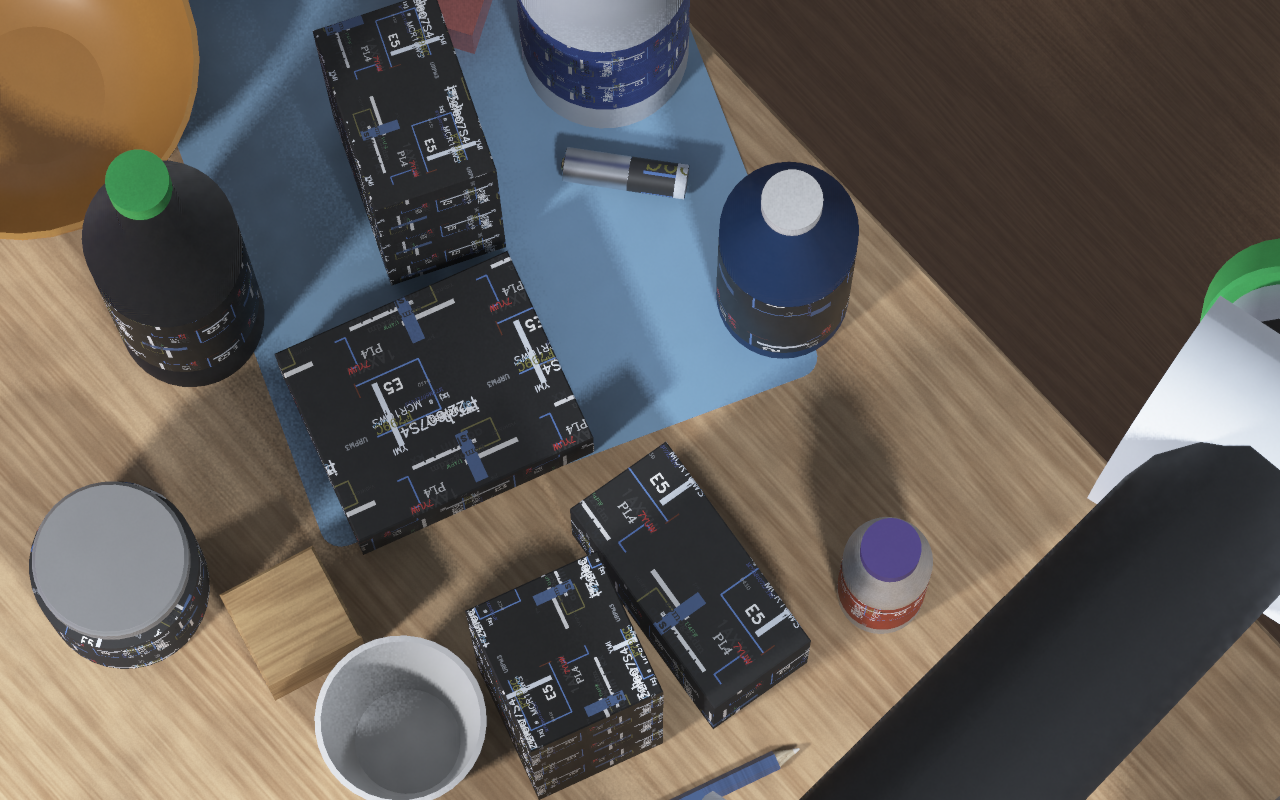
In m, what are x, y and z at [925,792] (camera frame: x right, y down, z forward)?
(0.109, 0.149, 2.055)

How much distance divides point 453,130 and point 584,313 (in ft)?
0.627

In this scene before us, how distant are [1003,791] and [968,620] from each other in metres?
0.716

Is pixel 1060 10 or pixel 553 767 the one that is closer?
pixel 553 767

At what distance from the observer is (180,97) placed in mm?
2800

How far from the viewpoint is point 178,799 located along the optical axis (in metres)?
2.771

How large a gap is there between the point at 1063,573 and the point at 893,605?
544mm

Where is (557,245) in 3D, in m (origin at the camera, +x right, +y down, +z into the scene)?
(-0.043, -0.081, 2.826)

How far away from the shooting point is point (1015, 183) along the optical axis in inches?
137.70

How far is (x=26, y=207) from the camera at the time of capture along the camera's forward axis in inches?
110.75

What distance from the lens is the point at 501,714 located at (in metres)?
2.748

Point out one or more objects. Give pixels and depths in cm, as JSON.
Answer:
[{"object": "battery", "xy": [625, 173], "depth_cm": 281.5}, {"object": "bottle", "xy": [884, 575], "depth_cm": 265.9}]

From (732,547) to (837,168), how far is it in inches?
32.22

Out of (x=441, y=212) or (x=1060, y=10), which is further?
(x=1060, y=10)

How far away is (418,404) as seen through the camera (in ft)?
9.077

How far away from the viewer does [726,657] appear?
2.706 m

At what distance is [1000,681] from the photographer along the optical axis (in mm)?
2102
